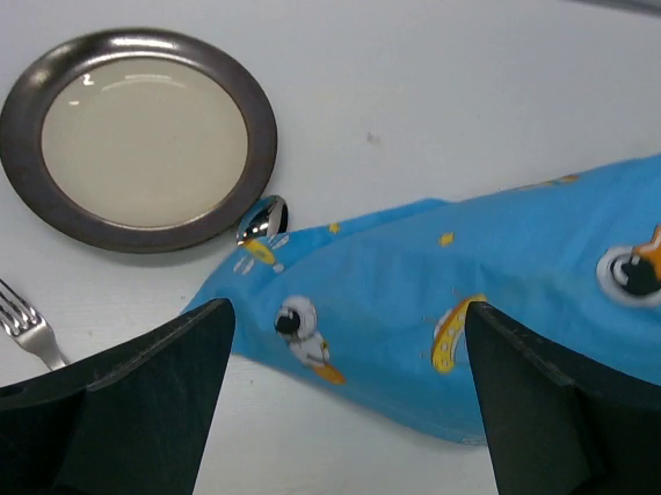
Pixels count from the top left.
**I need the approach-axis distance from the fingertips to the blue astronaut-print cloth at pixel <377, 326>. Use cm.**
8.6 centimeters

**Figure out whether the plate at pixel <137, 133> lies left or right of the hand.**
Left

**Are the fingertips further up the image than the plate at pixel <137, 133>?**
No

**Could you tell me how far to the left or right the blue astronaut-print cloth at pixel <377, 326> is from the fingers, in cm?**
Right: 1.3 centimeters

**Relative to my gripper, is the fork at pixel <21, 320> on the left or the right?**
Left

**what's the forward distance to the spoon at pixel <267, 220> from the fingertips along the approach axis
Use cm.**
19.6 centimeters

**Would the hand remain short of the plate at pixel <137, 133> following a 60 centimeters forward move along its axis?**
No

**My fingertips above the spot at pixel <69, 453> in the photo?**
Yes

